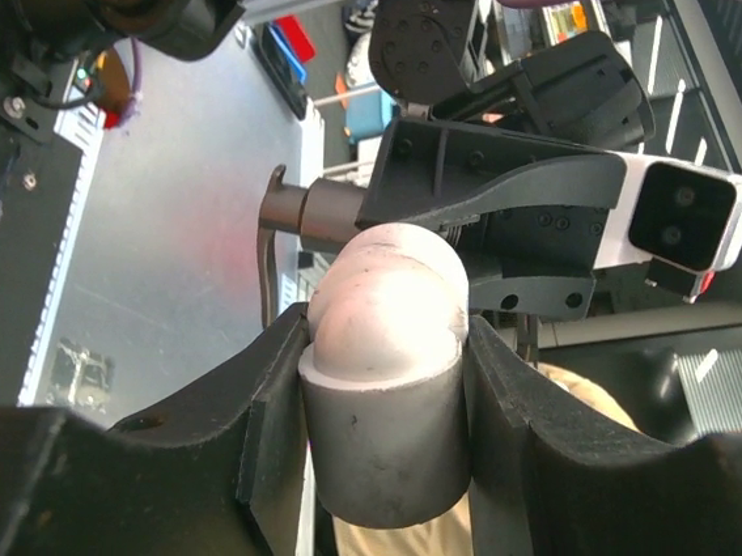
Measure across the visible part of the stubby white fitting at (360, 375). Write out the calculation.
True span ≈ 3.1 cm
Edges: (301, 376), (461, 375)
Span in the image = √((461 - 301)² + (376 - 375)²) = 160 px
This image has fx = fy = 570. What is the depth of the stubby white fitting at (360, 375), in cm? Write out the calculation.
Depth = focal length × true span / span in the image = 570 × 3.1 / 160 = 11.0 cm
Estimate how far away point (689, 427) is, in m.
3.624
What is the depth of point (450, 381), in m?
0.109
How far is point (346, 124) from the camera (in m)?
4.067
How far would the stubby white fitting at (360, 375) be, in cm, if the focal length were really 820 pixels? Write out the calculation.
Depth = focal length × true span / span in the image = 820 × 3.1 / 160 = 15.9 cm
